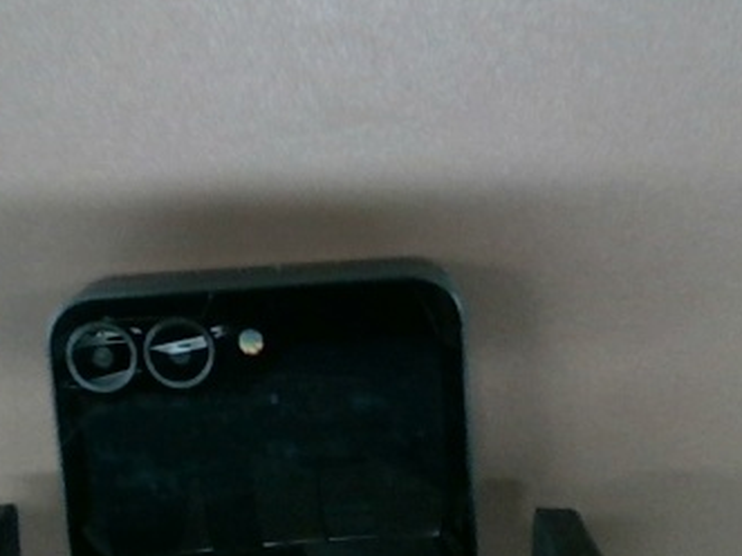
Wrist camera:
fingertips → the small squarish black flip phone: 2.5cm
